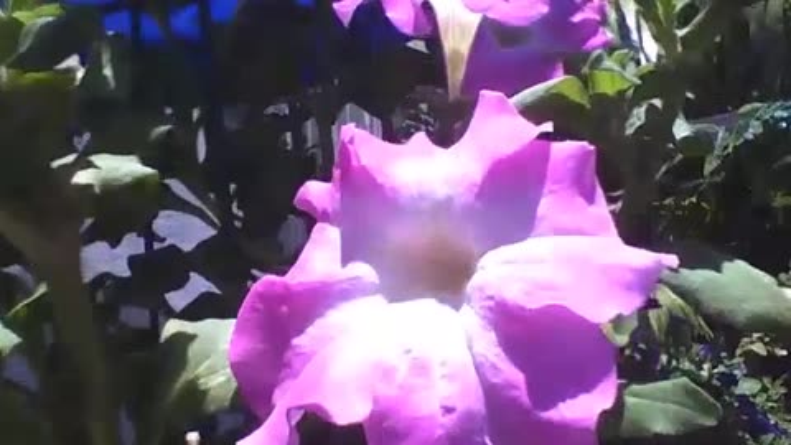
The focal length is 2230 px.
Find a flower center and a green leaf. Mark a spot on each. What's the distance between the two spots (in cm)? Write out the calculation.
Flower center: pixel (429, 264), depth ~ 37.7 cm
Green leaf: pixel (661, 411), depth ~ 41.2 cm
Gap across the image ~ 5.1 cm
Depth gap = 41.2 - 37.7 = 3.5 cm
Total distance = sqrt(gap across the image**2 + depth gap**2) = sqrt(5.1**2 + 3.5**2) = 6.2 cm
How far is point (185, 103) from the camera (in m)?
0.479
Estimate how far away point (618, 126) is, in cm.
42.7
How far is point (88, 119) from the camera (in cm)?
43.7
